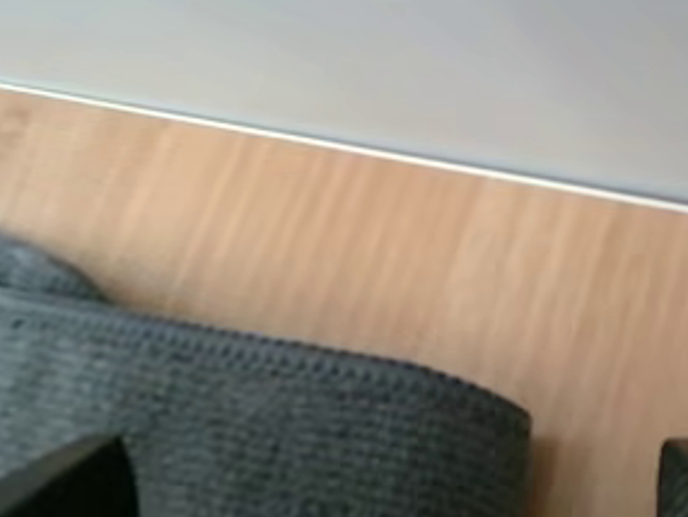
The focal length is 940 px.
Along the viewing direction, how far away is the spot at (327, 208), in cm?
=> Its depth is about 18.4 centimetres.
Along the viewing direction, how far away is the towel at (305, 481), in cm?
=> Its depth is about 13.3 centimetres.
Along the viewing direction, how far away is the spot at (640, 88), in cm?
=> Its depth is about 12.6 centimetres.
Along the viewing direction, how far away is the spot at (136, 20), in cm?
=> Its depth is about 18.1 centimetres.
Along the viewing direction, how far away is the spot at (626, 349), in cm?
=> Its depth is about 14.3 centimetres.
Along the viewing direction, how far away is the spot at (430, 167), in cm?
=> Its depth is about 17.5 centimetres.
